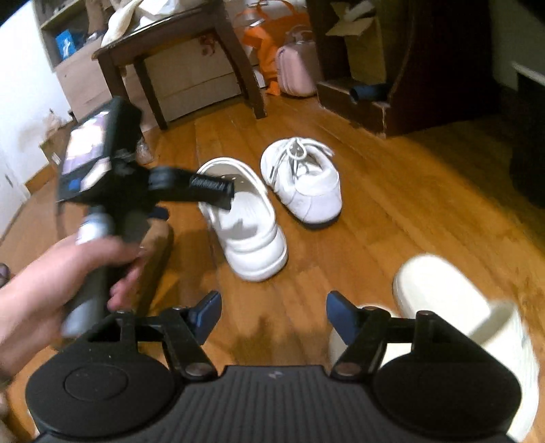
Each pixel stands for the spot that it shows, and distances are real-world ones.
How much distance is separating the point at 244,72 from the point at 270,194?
47.0 cm

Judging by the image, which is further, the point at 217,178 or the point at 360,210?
the point at 360,210

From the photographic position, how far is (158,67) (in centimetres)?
82.8

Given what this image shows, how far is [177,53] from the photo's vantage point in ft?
2.66

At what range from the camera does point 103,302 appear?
15.9 centimetres

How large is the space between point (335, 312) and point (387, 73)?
2.092ft

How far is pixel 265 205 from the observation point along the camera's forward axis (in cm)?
35.2

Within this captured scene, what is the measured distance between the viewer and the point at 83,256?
146 mm

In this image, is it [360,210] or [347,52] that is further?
[347,52]

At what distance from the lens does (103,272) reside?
0.17 m

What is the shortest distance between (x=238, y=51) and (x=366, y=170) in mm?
531

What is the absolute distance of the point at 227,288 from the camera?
340 millimetres

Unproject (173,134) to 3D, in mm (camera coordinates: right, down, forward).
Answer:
(-401, -400, 889)

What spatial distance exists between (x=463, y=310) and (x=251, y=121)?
30.18 inches

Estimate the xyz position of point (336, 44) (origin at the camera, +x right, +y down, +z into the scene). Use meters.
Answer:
(0.187, -0.590, 0.601)

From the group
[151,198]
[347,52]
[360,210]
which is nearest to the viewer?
[151,198]

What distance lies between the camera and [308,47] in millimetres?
686

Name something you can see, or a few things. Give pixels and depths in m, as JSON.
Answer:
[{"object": "cream slide", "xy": [467, 324], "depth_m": 0.193}, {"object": "dark wooden table", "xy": [165, 37], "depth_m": 0.512}, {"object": "pink case", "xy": [296, 68], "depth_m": 0.740}, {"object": "orange bag", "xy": [262, 41], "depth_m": 0.772}]
